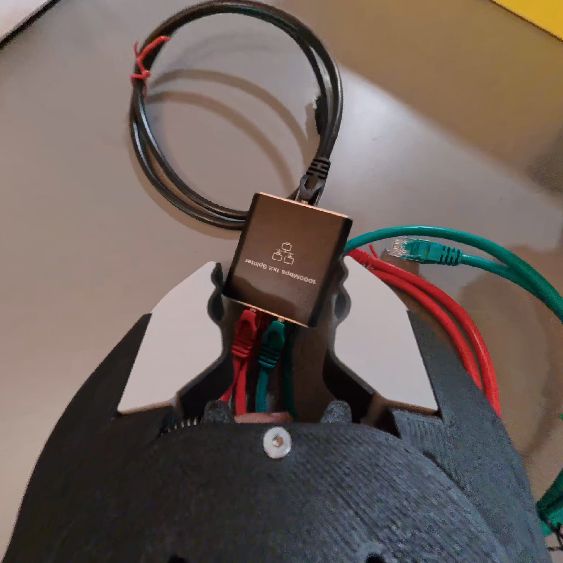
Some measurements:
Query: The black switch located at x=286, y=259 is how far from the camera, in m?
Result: Roughly 0.118 m from the viewpoint.
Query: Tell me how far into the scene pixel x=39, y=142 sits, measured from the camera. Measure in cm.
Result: Roughly 15.4 cm.
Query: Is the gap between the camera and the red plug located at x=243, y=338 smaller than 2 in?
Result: no
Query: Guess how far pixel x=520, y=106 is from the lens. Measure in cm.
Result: 18.7 cm from the camera.
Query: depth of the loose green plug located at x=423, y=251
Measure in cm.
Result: It's about 14.8 cm away.
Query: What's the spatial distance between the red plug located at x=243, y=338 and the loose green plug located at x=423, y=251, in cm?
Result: It's about 12.2 cm.
